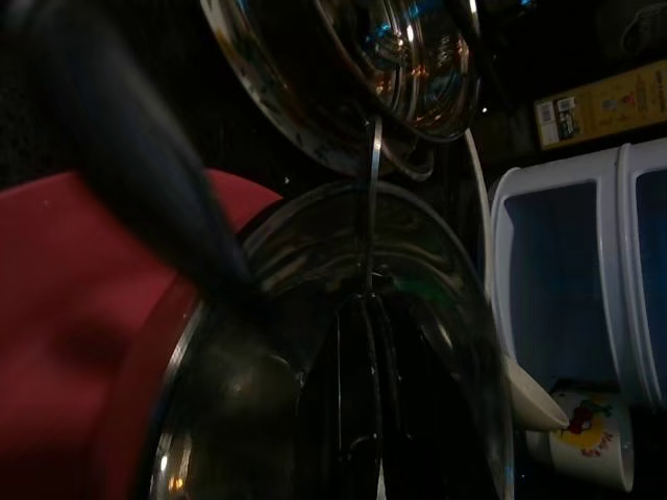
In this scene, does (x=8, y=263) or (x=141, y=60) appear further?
(x=141, y=60)

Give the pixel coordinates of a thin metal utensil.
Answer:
(375,156)

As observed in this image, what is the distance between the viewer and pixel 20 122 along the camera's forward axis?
0.412 feet

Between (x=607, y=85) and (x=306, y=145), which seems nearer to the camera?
(x=306, y=145)

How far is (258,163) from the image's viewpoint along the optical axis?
191 millimetres

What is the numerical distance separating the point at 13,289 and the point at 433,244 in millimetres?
131

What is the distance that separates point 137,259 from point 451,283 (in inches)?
4.59

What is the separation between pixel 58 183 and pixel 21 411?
62mm

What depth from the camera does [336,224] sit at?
0.129 metres

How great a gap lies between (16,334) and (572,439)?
0.461 m

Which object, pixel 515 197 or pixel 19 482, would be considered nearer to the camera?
pixel 19 482

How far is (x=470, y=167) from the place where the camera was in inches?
15.15

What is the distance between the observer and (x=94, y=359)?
0.413ft

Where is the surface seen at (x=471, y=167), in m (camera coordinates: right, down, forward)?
(0.120, -0.064, 0.365)

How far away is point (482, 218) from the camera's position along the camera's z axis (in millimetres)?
359

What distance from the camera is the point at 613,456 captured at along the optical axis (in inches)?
15.13

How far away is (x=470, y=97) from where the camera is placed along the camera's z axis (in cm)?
24.6

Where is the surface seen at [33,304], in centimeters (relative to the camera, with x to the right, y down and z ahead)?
(-8.0, 1.7, 11.2)
